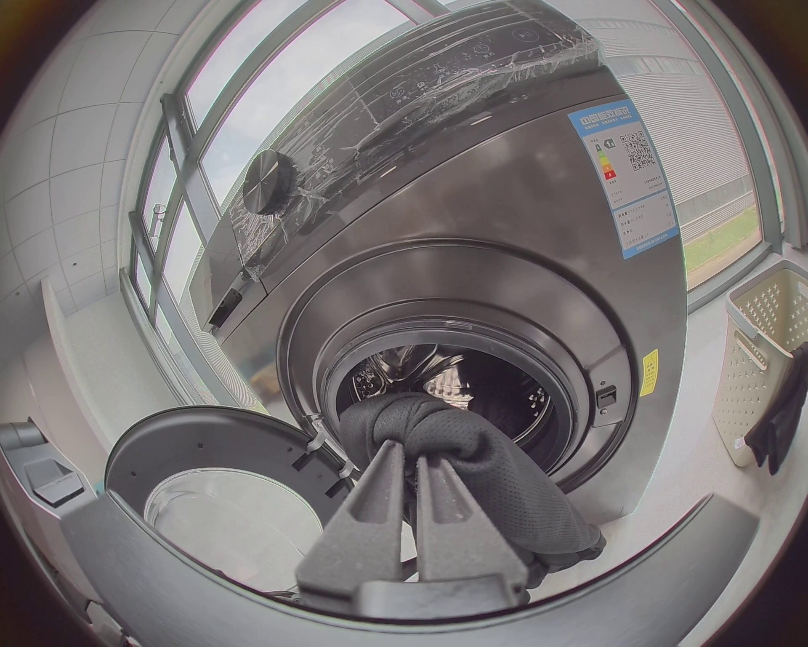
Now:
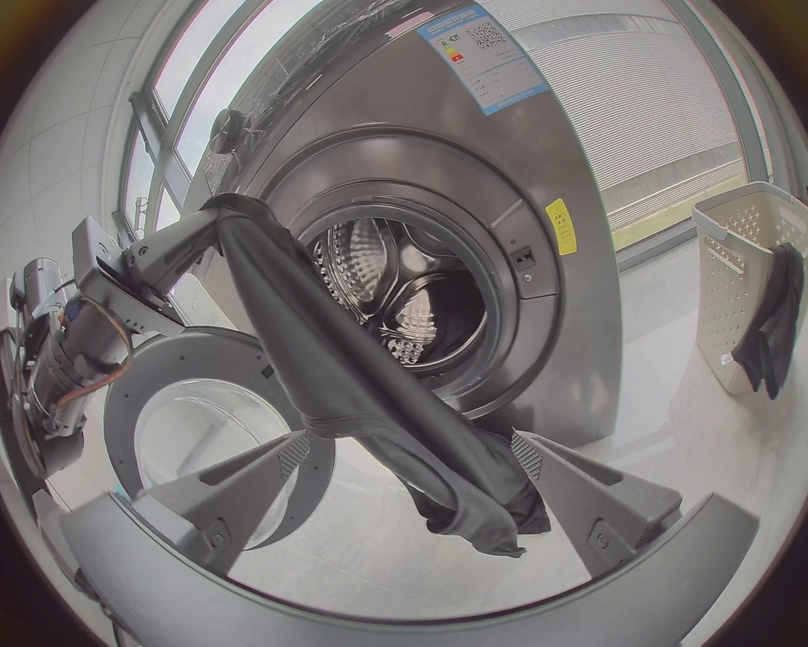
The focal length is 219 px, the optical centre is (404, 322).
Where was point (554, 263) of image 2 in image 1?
[630, 400]
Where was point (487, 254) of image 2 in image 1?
[574, 391]
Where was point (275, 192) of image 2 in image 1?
[331, 282]
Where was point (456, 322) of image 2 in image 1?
[498, 407]
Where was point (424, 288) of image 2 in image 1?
[456, 364]
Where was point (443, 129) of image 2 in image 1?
[574, 265]
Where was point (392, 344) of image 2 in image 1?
hidden
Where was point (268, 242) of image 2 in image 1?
moved
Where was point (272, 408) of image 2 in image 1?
[301, 498]
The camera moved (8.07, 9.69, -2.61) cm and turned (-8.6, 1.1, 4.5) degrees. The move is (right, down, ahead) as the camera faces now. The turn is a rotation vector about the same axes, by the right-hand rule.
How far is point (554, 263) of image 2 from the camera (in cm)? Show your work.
Same point in image 1: (630, 400)
Lens distortion: too large to triangulate
Depth by eye ≈ 19.1 cm
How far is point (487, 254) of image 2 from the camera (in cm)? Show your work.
Same point in image 1: (574, 391)
Lens distortion: too large to triangulate
Depth by eye ≈ 21.1 cm
